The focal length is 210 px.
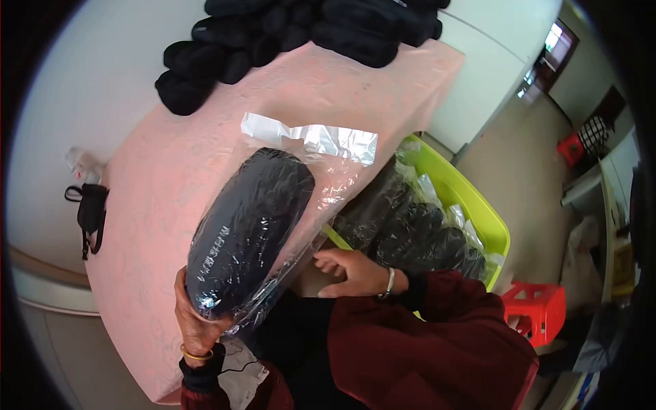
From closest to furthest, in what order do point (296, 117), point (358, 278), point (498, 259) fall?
point (358, 278), point (296, 117), point (498, 259)

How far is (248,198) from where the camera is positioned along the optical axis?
0.885 feet

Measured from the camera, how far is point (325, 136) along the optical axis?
327 mm

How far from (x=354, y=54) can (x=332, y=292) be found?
662 millimetres

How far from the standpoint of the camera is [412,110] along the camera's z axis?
19.22 inches

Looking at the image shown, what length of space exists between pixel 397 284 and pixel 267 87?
23.23 inches

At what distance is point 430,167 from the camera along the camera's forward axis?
2.585ft

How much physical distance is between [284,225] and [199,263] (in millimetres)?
134

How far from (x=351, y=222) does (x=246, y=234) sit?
452 mm

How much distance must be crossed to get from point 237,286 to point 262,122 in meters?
0.297

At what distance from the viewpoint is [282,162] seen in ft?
0.954

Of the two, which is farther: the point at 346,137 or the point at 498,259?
the point at 498,259

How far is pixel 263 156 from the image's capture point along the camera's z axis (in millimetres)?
297

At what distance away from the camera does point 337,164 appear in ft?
1.126

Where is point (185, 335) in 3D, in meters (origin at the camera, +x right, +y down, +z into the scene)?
(-0.225, 0.193, 0.235)

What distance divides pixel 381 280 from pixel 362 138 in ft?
0.754

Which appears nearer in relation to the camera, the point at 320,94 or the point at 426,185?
the point at 320,94

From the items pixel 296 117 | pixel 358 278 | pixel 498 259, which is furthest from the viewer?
pixel 498 259

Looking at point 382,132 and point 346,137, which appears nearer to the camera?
point 346,137

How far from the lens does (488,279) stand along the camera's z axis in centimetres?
59.2

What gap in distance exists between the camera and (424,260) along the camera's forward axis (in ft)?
2.139

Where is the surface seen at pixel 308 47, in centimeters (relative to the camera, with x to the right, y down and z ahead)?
(-6.6, -58.5, 56.1)

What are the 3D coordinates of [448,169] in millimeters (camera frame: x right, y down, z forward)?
(515, -191, 766)
